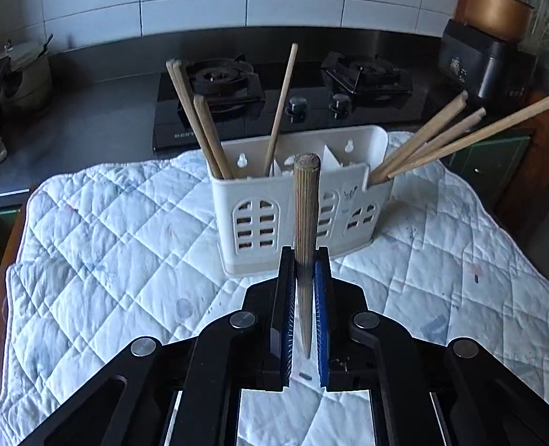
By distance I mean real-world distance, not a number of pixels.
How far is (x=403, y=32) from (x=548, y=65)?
1.878 ft

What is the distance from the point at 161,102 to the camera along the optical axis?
2.315ft

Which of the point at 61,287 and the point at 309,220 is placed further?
the point at 61,287

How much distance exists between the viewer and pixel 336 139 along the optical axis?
1.109 ft

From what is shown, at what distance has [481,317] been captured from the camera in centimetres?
32.0

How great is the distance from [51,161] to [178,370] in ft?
2.15

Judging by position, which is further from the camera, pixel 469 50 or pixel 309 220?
pixel 469 50

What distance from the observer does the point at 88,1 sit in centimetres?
65.7

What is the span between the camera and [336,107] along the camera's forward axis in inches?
27.24

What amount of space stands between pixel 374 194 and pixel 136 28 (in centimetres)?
86.9

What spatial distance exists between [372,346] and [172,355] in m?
0.05

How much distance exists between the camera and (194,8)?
775 mm

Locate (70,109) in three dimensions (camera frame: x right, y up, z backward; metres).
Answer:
(-0.552, 0.272, -0.691)

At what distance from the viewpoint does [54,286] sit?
1.084 feet

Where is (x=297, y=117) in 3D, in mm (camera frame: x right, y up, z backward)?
(48, 231, -678)

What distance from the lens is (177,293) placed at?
346 millimetres

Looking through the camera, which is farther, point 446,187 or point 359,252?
point 446,187

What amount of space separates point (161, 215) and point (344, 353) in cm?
39.5

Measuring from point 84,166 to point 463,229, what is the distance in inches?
26.13

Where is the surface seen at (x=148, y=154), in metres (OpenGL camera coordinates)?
(-0.240, 0.121, -0.565)

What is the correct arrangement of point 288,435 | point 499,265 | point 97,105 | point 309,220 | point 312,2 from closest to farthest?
point 309,220, point 288,435, point 499,265, point 97,105, point 312,2

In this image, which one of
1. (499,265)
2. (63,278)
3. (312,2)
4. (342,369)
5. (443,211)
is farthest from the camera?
(312,2)

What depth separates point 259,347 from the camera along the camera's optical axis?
8.0 cm
